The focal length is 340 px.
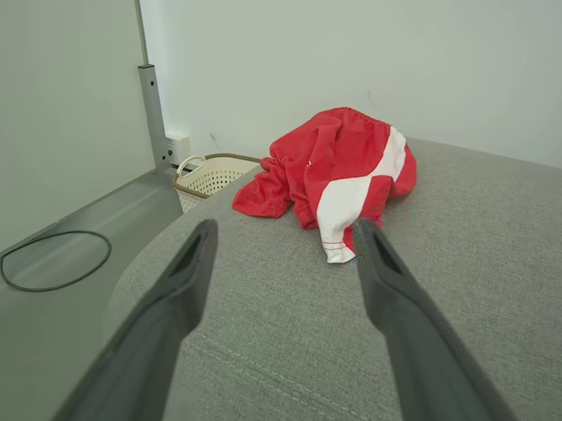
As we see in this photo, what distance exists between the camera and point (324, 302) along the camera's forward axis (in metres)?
0.255

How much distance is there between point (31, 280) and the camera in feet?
2.426

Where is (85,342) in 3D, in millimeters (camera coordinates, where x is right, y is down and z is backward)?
(-354, 239, -619)

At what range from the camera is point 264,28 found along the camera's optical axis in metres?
0.753

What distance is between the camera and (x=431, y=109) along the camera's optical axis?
2.176 feet

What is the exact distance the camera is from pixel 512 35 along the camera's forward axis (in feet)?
1.813

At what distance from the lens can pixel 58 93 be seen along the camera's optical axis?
0.703 m

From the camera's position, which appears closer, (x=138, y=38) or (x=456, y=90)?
(x=456, y=90)

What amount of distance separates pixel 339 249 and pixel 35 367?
59.5 cm

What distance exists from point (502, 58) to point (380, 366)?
60.2 centimetres

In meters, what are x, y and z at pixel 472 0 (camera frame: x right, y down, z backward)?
(0.328, -0.360, -0.558)

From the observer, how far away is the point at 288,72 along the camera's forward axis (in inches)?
30.30

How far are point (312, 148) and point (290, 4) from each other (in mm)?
512

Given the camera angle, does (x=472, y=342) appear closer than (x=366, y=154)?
Yes

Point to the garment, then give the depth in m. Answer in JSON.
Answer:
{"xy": [334, 164], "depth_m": 0.368}

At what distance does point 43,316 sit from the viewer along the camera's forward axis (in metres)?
0.670

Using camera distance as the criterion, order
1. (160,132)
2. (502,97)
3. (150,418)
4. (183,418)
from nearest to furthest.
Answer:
(150,418), (183,418), (502,97), (160,132)

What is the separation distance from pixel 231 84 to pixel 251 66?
0.079 metres
